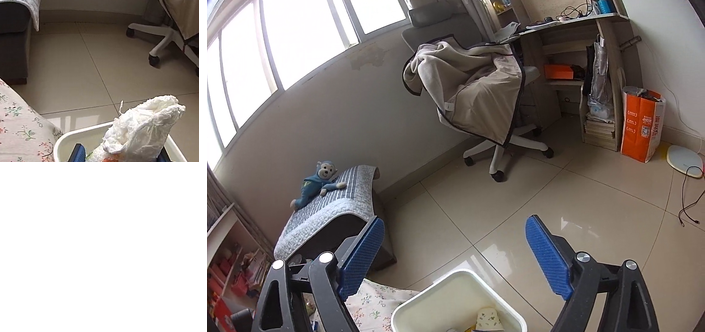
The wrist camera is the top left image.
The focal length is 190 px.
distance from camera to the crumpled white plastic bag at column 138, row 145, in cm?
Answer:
10.2
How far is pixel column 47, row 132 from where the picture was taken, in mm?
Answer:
323
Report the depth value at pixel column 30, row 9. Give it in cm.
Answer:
51.7
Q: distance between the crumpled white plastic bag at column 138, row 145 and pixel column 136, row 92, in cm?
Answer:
73.9
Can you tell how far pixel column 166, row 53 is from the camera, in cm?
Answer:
116.3
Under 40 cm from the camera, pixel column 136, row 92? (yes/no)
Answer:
no
